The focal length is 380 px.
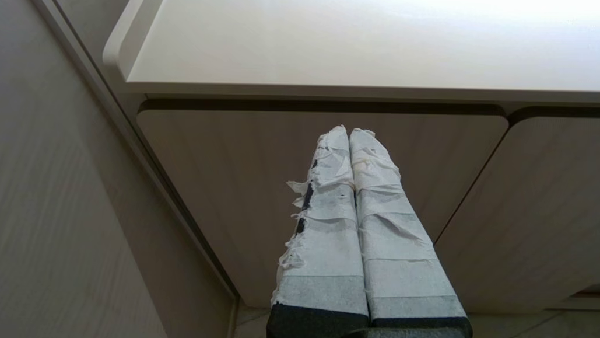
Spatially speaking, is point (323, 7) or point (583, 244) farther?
point (583, 244)

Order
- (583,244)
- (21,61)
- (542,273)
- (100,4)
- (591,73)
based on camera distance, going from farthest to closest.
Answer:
(542,273) → (583,244) → (100,4) → (591,73) → (21,61)

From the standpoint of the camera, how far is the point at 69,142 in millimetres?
394

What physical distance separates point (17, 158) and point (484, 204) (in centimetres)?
55.5

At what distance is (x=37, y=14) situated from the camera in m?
0.346

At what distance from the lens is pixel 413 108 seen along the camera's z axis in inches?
15.27

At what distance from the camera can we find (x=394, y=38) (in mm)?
399

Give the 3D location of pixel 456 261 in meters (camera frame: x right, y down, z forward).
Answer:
(0.309, 0.183, 0.735)

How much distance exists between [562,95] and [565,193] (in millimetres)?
210

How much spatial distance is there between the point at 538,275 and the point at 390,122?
2.045 ft

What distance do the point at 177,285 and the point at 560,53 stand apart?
66.7cm

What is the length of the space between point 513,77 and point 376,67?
0.137 meters

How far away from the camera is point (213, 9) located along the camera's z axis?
0.430m

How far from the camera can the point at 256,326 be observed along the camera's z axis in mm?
1092

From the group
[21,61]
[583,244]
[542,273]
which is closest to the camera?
[21,61]

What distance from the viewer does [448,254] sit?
0.708 metres

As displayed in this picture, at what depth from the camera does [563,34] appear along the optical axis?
15.76 inches

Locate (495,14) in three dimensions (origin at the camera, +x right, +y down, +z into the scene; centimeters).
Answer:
(22.4, -17.7, 41.9)

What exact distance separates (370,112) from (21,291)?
0.363 m

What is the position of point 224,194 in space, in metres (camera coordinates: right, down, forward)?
(-0.108, 0.035, 0.545)

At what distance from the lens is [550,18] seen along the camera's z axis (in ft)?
1.365

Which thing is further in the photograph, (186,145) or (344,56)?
(186,145)

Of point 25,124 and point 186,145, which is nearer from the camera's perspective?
point 25,124
